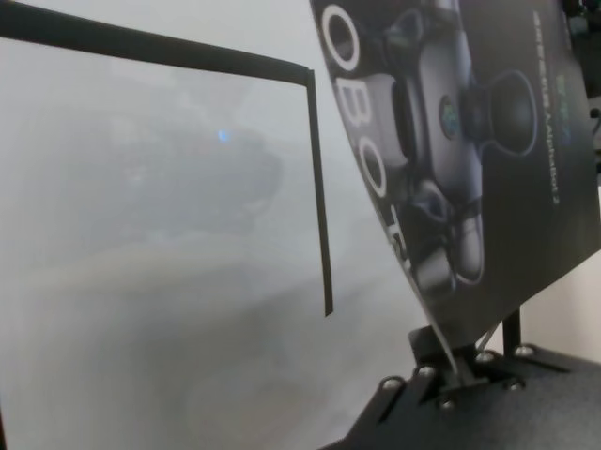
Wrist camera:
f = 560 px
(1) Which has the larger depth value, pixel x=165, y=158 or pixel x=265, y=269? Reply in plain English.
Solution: Pixel x=265, y=269, it's more distant.
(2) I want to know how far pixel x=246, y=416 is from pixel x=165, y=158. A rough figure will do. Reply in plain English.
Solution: Roughly 18cm in a straight line.
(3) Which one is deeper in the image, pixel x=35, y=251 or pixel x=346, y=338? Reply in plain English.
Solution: The more distant is pixel x=346, y=338.
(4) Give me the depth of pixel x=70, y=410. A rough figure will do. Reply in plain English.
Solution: Estimated at 25cm.
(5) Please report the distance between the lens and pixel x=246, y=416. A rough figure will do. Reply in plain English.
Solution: The depth is 37cm.
